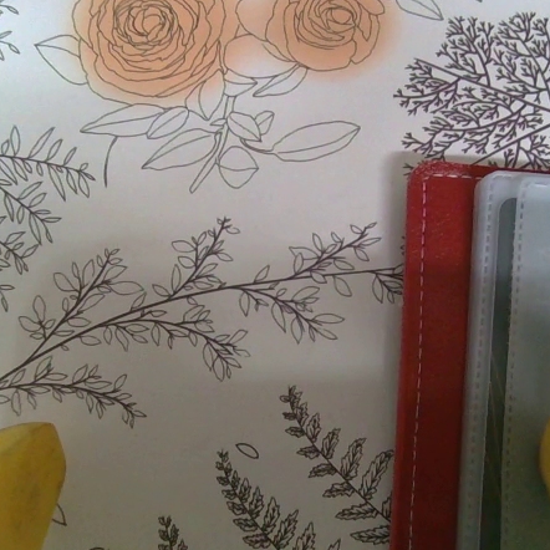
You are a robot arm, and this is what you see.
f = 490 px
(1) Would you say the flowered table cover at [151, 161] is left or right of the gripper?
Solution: Left.
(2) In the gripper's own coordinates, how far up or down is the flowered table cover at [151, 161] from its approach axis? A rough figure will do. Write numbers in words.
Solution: Up forty-five millimetres.
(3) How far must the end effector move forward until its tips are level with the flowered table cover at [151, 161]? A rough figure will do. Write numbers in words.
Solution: Forty-one millimetres.
